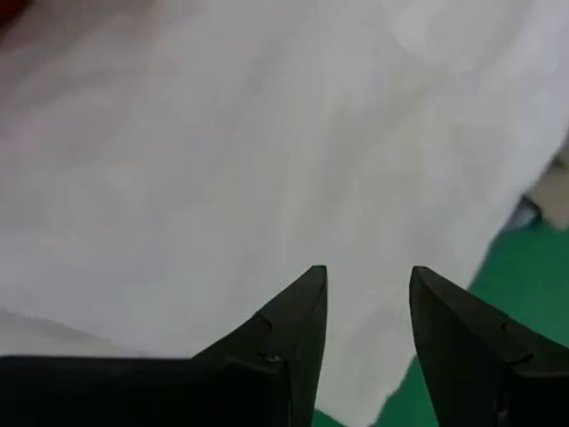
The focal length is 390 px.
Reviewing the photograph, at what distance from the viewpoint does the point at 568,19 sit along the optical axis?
0.976 ft

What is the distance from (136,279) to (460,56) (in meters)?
0.283

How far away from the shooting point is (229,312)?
0.249 meters

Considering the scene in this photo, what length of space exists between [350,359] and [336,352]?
0.039ft

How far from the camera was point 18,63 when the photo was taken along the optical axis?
0.240m

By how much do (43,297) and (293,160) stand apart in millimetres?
169

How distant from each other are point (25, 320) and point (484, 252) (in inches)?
12.17

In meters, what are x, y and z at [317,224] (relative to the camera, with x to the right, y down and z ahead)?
(0.023, 0.008, 0.265)

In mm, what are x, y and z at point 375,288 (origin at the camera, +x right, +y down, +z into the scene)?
(65, 54, 270)

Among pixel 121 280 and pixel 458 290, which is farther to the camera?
pixel 121 280

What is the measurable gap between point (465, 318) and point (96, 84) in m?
0.247

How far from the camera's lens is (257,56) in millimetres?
262

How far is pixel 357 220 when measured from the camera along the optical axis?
271 mm

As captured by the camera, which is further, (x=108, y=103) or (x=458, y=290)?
(x=108, y=103)

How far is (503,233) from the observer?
11.56 inches

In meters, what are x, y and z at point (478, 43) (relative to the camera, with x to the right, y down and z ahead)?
(0.155, -0.136, 0.293)

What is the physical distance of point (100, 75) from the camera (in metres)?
0.243

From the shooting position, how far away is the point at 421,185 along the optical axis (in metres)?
0.279

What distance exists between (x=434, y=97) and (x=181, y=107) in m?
0.182

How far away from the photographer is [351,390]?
261 mm

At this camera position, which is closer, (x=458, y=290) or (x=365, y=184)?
(x=458, y=290)
